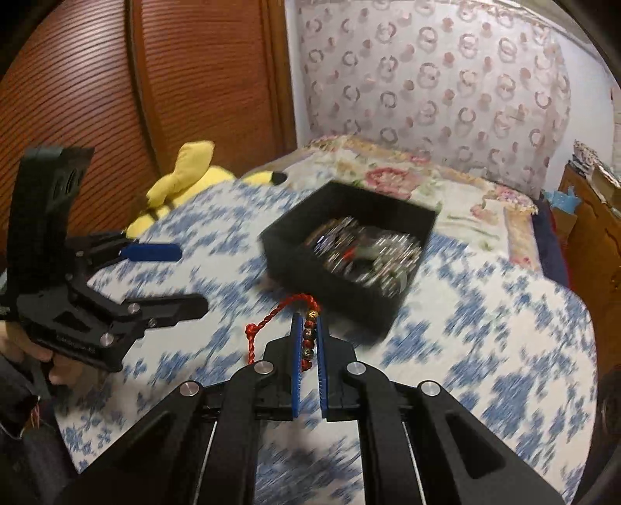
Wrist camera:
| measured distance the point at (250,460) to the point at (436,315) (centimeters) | 20.3 |
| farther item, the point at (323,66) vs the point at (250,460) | point at (323,66) |
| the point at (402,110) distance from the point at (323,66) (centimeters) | 79.2 |
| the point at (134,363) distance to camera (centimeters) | 17.4 |
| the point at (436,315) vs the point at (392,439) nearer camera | point at (392,439) |
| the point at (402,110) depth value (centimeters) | 153.2 |
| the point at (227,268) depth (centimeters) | 25.8 |
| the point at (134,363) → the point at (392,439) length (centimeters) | 24.0 |
